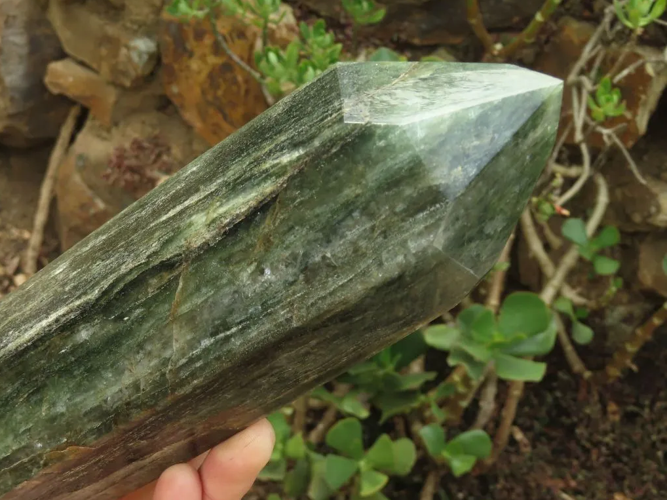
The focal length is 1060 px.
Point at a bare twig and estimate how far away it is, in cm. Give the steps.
Position in the image: (48, 192)
Endpoints: (25, 273), (75, 105)
Size in pixels = √((75 − 25)² + (273 − 105)²) = 175 px
Physical size ≈ 16.8 cm
Depth = focal length × physical size ÷ size in pixels = 1060 × 16.8 ÷ 175 = 101.8 cm
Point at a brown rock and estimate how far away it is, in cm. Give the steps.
Position in the image: (118, 168)
Endpoints: (59, 212), (182, 121)
Size in pixels = √((182 − 59)² + (212 − 121)²) = 153 px
Physical size ≈ 13.4 cm
Depth = focal length × physical size ÷ size in pixels = 1060 × 13.4 ÷ 153 = 92.8 cm
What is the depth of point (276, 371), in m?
0.483
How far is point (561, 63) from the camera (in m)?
0.741
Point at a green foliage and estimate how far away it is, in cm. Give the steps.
Position in the image: (337, 474)
Endpoints: (262, 471), (409, 472)
Size in pixels = √((409 − 262)² + (472 − 471)²) = 147 px
Physical size ≈ 9.6 cm
Depth = focal length × physical size ÷ size in pixels = 1060 × 9.6 ÷ 147 = 69.2 cm
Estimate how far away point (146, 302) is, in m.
0.484
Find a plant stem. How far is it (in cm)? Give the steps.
Position in the image: (574, 250)
Endpoints: (546, 303), (607, 182)
Size in pixels = √((607 − 546)² + (303 − 182)²) = 136 px
Physical size ≈ 9.4 cm
Depth = focal length × physical size ÷ size in pixels = 1060 × 9.4 ÷ 136 = 73.3 cm
